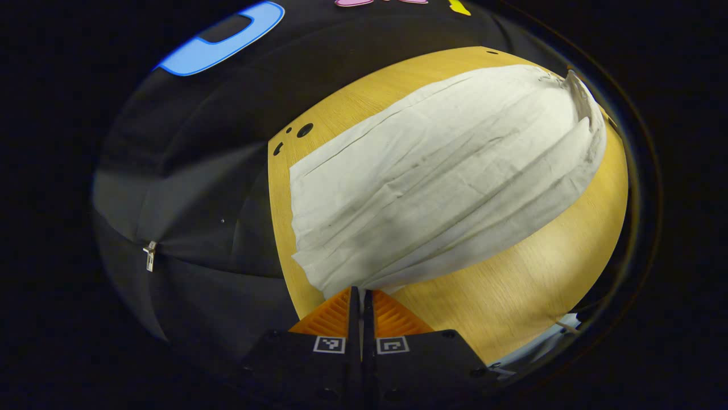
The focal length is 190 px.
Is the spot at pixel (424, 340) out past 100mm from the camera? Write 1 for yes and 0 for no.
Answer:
0
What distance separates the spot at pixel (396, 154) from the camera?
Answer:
It's 250mm away.
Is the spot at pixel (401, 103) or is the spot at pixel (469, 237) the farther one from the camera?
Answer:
The more distant is the spot at pixel (401, 103).
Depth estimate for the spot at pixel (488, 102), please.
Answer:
About 217mm.
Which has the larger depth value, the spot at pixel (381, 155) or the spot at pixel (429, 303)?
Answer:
the spot at pixel (381, 155)
